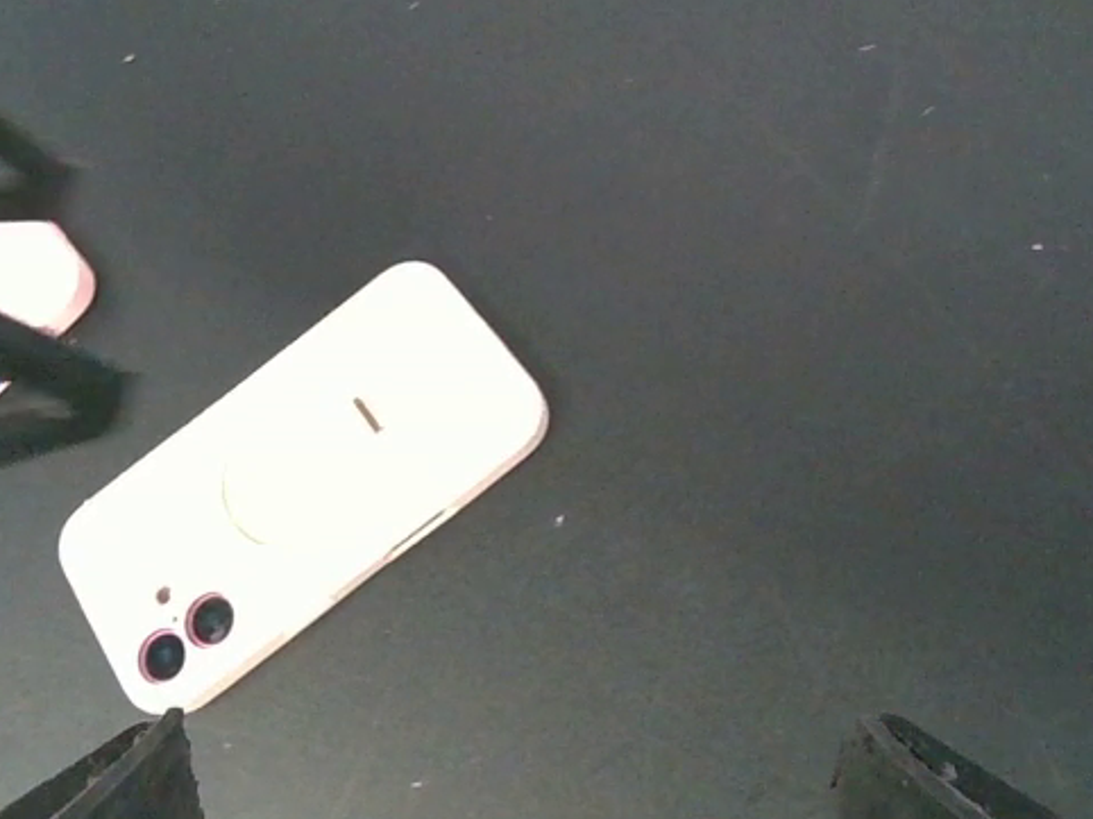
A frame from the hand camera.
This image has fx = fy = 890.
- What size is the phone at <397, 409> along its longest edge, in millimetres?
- I'd say 152 mm.
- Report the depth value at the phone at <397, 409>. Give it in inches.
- Approximately 10.6 in.
